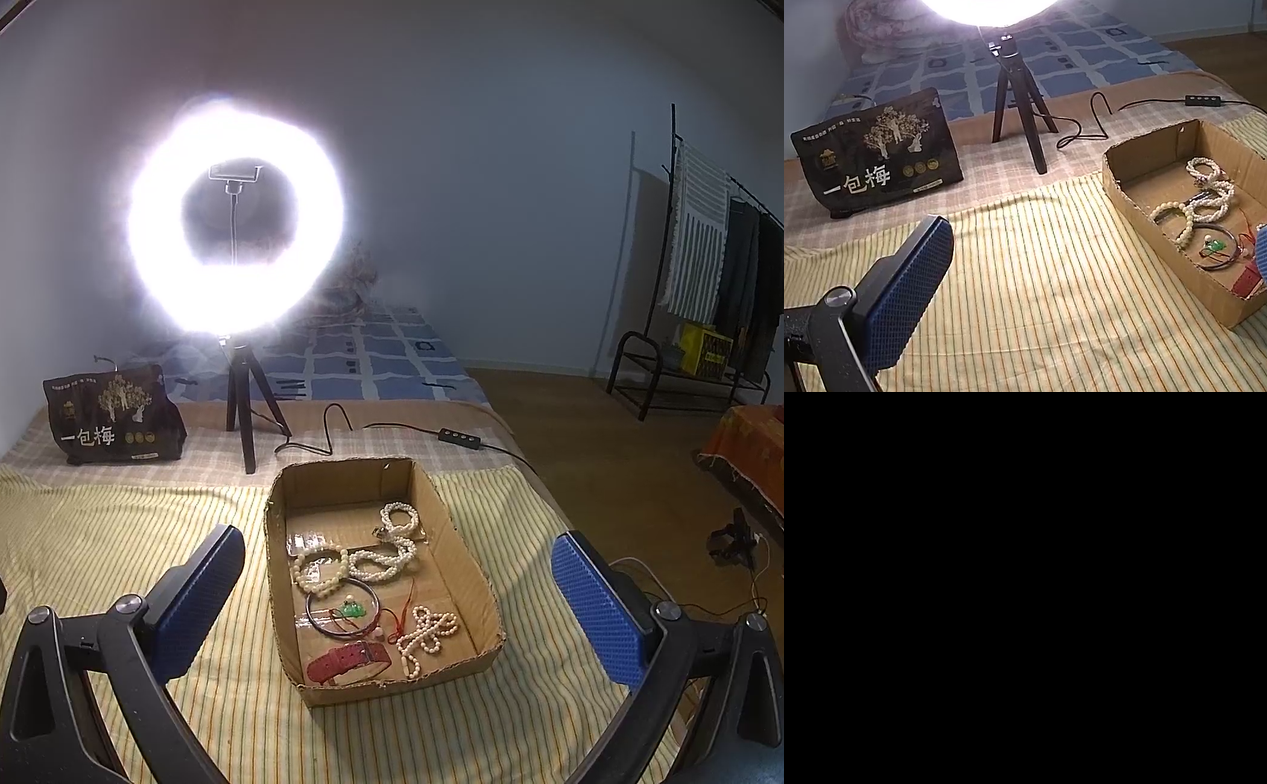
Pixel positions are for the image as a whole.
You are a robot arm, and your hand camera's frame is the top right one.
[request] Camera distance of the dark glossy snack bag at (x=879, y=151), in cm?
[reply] Approx. 50 centimetres.
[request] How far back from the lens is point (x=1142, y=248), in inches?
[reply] Approx. 16 inches.
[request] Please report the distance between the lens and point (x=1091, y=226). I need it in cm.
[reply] Approx. 44 centimetres.
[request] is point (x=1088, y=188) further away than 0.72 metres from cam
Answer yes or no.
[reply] No.
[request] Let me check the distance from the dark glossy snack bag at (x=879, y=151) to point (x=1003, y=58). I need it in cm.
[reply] Approx. 22 centimetres.
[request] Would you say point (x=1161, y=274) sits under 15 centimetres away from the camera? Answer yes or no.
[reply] No.
